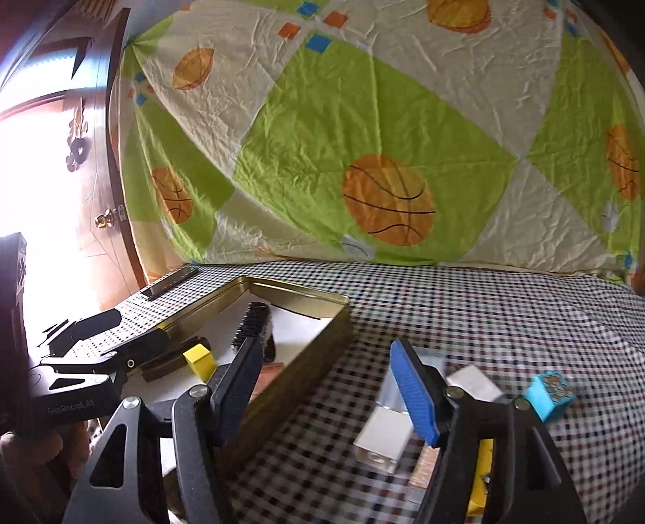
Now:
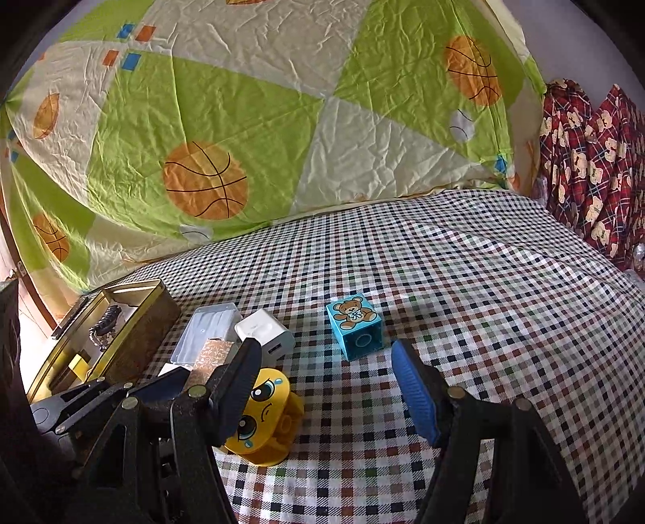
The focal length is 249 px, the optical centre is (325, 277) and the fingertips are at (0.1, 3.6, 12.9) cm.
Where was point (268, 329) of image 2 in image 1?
[487, 390]
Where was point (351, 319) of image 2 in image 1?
[557, 393]
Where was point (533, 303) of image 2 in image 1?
out of view
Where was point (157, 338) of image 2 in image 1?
[328, 362]
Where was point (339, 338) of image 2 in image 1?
[547, 408]
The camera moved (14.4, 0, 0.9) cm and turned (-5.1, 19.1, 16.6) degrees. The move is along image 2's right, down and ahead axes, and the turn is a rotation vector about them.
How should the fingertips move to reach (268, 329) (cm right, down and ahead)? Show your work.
Match in image 1: (487, 390)
Lens distortion: too large to triangulate
Depth ≈ 20.1 cm
Right of the camera ≈ -4.7 cm
Down from the camera ≈ 4.4 cm
From the fingertips = (right, down, depth) − fingertips = (-4.7, 4.4, 20.1) − (0.1, 3.6, 12.9) = (-4.8, 0.8, 7.2) cm
If I closed now, would that point be between the fingertips? no
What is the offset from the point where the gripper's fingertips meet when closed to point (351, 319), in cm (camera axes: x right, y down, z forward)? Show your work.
Match in image 1: (557, 393)
Lens distortion: too large to triangulate
Depth ≈ 18.0 cm
Right of the camera = (x − centre x) × depth ÷ focal length = (351 − 325) × 18.0 ÷ 249 = 1.9 cm
Down from the camera = (y − centre y) × depth ÷ focal length = (319 − 277) × 18.0 ÷ 249 = 3.0 cm
From the fingertips = (right, down, depth) − fingertips = (1.9, 3.0, 18.0) − (0.1, 3.6, 12.9) = (1.8, -0.6, 5.1) cm
If I closed now, would that point be between the fingertips? no
